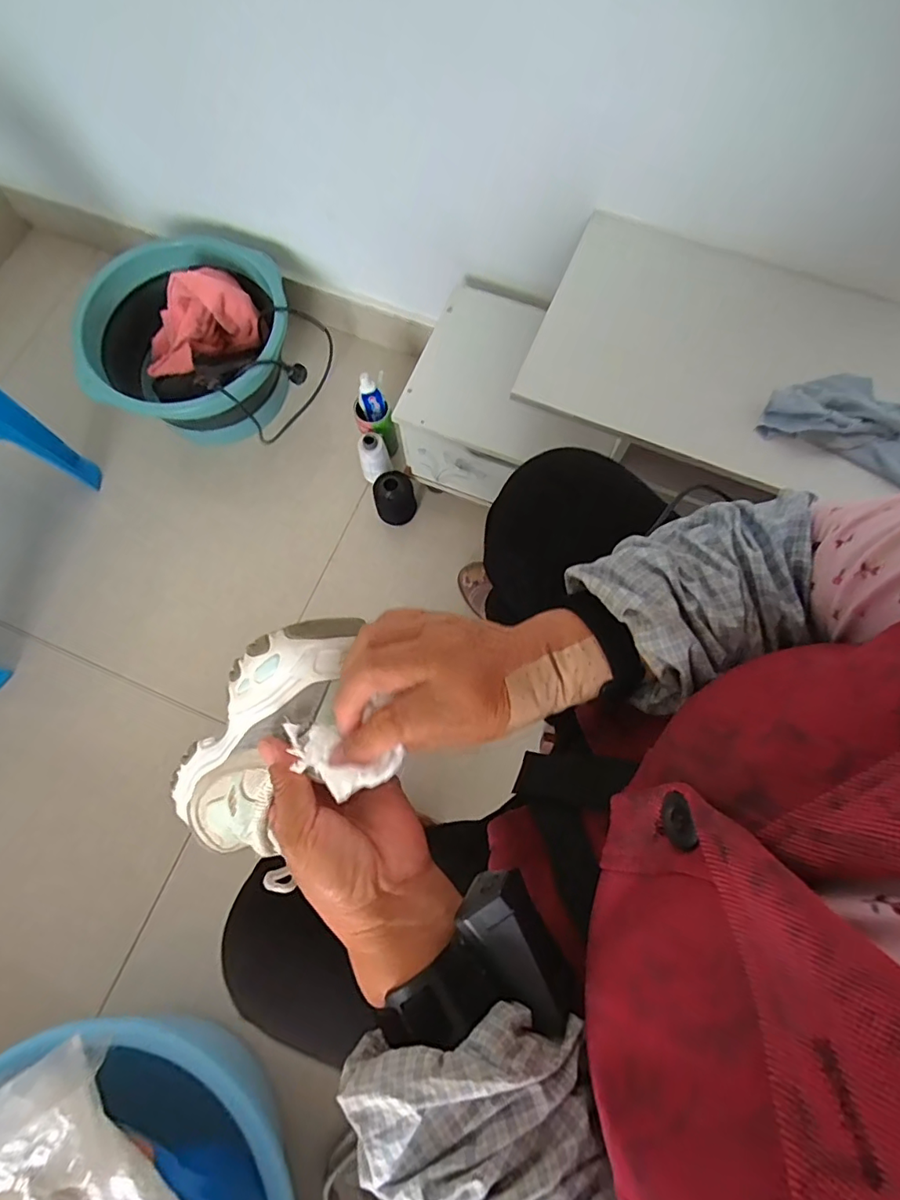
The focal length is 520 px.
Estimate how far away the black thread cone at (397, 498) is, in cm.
94.5
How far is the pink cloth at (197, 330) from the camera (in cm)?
95.2
